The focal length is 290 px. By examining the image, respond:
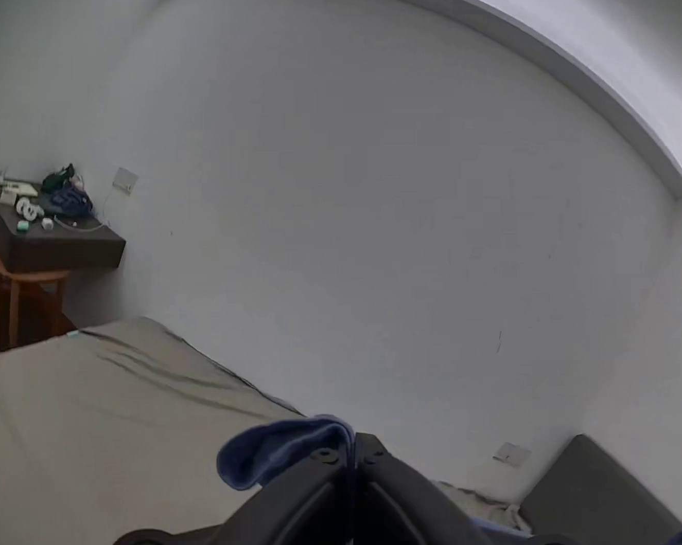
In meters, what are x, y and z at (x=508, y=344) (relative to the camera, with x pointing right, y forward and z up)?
(0.637, 0.966, -0.257)

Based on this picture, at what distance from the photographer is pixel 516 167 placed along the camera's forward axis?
0.96m

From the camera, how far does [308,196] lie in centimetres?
105.2

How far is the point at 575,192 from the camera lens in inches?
36.36

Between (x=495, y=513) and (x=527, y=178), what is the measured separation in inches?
56.33

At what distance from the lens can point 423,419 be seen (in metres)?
1.01

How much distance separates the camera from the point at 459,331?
3.249 ft

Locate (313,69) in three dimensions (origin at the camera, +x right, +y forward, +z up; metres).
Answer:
(-0.118, 1.047, 0.855)

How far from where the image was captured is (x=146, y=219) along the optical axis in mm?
1143

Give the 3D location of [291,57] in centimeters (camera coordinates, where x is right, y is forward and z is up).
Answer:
(-22.0, 105.8, 94.4)

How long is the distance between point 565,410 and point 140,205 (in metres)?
2.13

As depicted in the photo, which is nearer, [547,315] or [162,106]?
[547,315]

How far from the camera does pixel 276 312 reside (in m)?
1.07

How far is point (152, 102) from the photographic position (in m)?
1.14

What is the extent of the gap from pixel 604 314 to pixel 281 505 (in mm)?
1419

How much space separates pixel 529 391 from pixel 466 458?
0.39 m

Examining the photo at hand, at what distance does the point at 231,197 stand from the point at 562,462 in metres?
1.82

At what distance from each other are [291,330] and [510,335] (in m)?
0.83

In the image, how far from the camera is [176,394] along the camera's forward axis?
80.3cm
